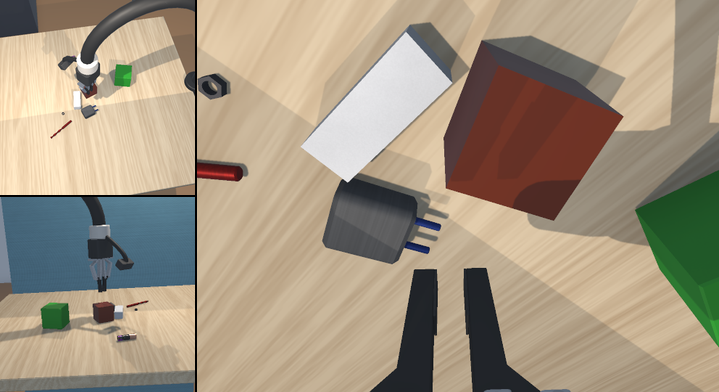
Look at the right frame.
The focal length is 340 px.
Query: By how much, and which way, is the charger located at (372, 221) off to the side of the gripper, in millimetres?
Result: It comes to 40 millimetres left.
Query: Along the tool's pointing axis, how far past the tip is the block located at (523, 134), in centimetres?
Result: That'd be 3 centimetres.
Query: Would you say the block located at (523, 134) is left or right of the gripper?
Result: Hmm, right.
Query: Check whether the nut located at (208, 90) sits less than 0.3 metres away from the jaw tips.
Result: Yes.
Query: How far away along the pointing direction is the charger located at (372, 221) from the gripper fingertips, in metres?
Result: Approx. 0.06 metres.
